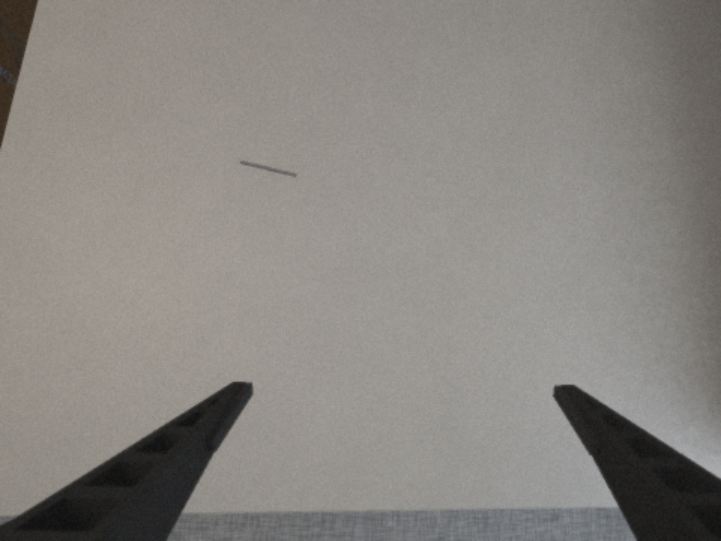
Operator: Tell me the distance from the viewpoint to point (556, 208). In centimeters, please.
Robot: 42.1 cm
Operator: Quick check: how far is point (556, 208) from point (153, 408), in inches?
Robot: 16.1 in
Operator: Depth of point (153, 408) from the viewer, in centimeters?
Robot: 36.4 cm
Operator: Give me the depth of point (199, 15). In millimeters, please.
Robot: 442 mm
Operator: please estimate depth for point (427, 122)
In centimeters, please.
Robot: 43.3 cm
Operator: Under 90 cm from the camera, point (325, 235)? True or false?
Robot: true
